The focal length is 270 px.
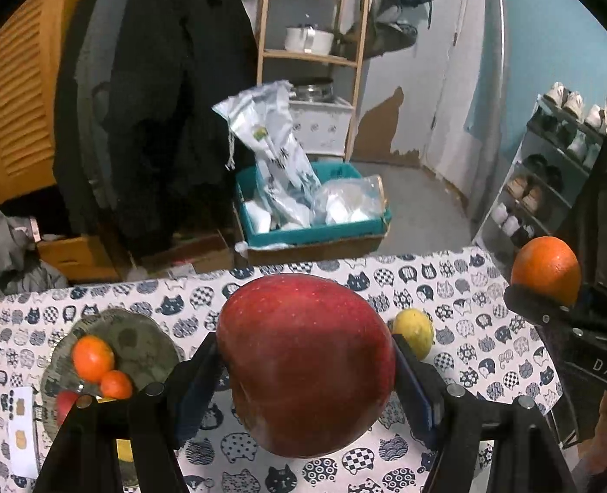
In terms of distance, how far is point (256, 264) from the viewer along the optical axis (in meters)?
0.58

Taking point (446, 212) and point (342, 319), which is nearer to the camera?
point (342, 319)

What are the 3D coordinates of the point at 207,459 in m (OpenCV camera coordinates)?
(-0.108, 0.234, 0.209)

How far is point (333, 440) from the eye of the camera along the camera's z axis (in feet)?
0.22

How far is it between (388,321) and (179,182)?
1.833 ft

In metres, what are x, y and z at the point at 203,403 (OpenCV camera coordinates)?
(-0.034, 0.052, 0.074)

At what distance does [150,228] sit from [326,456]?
22.61 inches

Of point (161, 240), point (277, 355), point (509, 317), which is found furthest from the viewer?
point (161, 240)

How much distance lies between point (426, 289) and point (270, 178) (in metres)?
0.40

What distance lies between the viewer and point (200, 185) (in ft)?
1.99

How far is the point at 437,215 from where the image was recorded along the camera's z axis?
138.1 cm

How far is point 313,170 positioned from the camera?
76.0 cm

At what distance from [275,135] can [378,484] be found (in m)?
0.68

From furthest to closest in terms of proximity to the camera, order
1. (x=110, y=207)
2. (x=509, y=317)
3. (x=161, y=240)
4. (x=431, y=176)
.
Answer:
(x=431, y=176) > (x=161, y=240) > (x=110, y=207) > (x=509, y=317)

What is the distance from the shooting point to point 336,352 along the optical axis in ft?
0.23

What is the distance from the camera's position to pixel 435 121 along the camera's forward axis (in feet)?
5.27

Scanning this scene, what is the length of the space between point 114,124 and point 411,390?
581mm

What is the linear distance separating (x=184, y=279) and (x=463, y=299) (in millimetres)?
506

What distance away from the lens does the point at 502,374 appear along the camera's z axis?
323 millimetres

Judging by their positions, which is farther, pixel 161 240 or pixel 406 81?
pixel 406 81

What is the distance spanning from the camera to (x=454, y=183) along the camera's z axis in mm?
1635

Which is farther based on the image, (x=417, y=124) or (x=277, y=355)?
(x=417, y=124)

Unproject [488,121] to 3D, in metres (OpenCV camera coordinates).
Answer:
(1.076, -0.762, 1.159)
